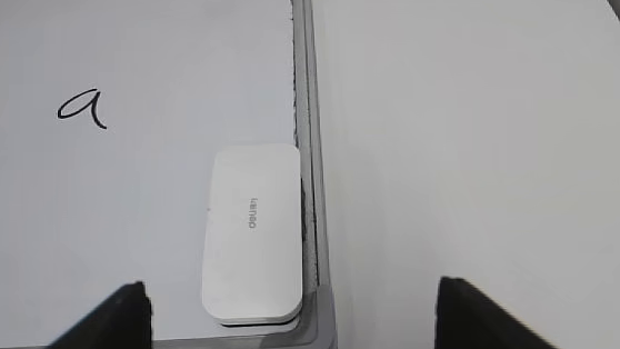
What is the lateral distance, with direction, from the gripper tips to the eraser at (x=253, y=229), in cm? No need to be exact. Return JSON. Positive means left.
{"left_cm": 2}

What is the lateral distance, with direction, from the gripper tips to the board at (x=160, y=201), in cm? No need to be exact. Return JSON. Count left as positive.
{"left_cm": 9}

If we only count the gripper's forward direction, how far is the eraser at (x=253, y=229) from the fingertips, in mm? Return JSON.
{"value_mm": 214}

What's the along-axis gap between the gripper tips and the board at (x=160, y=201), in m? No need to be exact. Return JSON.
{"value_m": 0.27}

